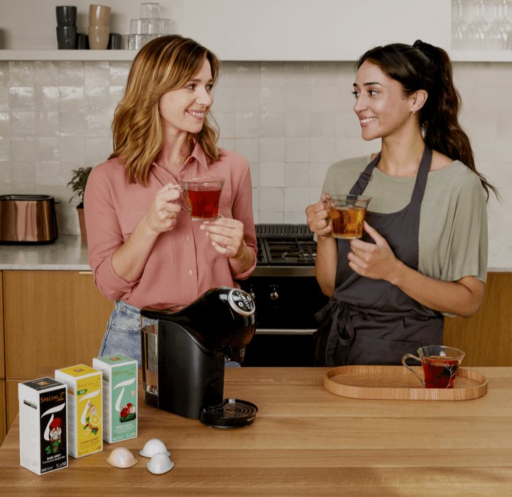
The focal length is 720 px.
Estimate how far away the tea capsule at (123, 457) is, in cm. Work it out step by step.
Edges: (106, 460), (137, 460)
Physical size ≈ 5.5 cm
Size in the image = 137 − 106 = 31 px
Distance = focal length × physical size / size in the image = 720 × 5.5 / 31 = 127.7 cm
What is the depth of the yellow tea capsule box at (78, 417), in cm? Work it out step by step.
Edges: (75, 365), (91, 454)
Physical size ≈ 16.8 cm
Size in the image = √((91 − 75)² + (454 − 365)²) = 90 px
Distance = focal length × physical size / size in the image = 720 × 16.8 / 90 = 134.4 cm
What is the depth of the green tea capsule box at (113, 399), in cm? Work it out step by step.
Edges: (113, 355), (126, 440)
Physical size ≈ 16.7 cm
Size in the image = √((126 − 113)² + (440 − 355)²) = 86 px
Distance = focal length × physical size / size in the image = 720 × 16.7 / 86 = 139.8 cm
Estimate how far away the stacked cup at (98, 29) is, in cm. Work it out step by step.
Edges: (100, 5), (98, 49)
Physical size ≈ 20.3 cm
Size in the image = √((100 − 98)² + (49 − 5)²) = 44 px
Distance = focal length × physical size / size in the image = 720 × 20.3 / 44 = 332.2 cm
